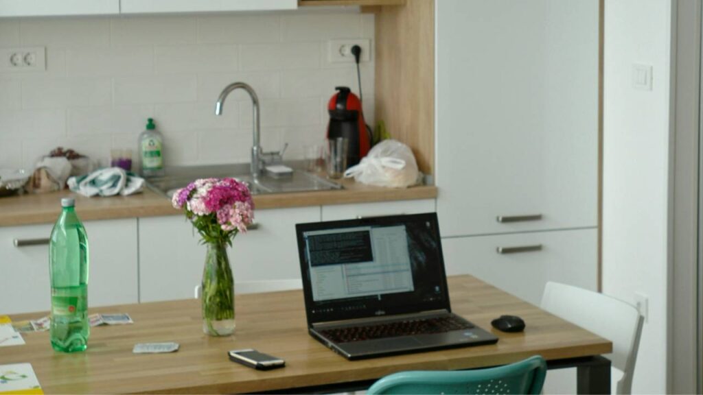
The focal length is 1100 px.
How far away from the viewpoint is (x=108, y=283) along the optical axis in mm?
3941

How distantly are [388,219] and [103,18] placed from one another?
81.3 inches

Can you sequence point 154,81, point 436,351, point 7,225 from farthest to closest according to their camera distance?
point 154,81 > point 7,225 > point 436,351

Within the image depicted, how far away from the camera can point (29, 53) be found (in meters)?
4.30

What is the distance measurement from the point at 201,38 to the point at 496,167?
131 centimetres

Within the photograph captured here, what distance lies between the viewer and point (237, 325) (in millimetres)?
2758

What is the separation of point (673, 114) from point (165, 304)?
202cm

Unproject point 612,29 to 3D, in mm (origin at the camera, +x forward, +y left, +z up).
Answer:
(4316, -1025, 663)

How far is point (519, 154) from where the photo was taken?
14.3 feet

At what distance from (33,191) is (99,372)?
6.42ft

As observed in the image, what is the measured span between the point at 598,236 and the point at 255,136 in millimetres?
1461

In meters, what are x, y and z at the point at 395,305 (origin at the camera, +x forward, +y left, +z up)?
(2.78, -0.11, -0.27)

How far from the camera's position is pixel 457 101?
4.26m

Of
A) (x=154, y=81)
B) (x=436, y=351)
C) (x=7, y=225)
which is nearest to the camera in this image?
(x=436, y=351)

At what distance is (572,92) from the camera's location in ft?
14.4

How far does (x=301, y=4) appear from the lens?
428 centimetres

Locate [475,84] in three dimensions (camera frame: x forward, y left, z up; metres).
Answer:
(4.27, -0.48, 0.44)

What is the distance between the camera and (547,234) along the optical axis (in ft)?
14.6

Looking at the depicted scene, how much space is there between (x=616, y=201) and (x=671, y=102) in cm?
57

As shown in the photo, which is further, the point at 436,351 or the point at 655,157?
the point at 655,157

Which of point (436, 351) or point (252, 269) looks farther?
point (252, 269)

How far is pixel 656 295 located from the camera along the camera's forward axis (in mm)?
4090

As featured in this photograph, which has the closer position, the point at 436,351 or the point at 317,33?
the point at 436,351
